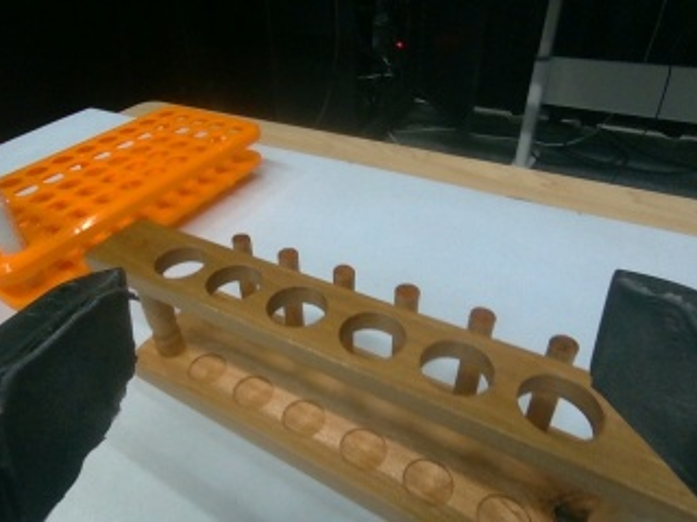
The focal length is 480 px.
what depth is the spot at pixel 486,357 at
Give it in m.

0.154

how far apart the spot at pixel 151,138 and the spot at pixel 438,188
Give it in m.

0.252

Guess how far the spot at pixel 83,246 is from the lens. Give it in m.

0.302

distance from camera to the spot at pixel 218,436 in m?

0.226

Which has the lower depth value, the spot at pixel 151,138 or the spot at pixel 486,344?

spot at pixel 486,344

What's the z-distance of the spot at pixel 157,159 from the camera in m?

0.364

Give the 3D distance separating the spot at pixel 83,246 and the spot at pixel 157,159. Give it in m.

0.097

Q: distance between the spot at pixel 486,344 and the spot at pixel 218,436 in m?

0.140

